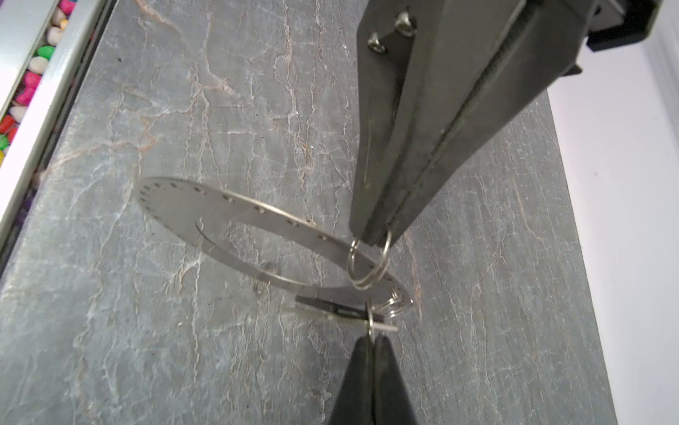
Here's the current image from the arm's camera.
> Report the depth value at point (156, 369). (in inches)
8.0 inches
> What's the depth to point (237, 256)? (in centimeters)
23.4 centimeters
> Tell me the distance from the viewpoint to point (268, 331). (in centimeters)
23.8 centimeters
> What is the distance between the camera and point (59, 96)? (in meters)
0.208 meters
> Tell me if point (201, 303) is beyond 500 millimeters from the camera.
no
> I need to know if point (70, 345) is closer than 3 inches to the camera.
no
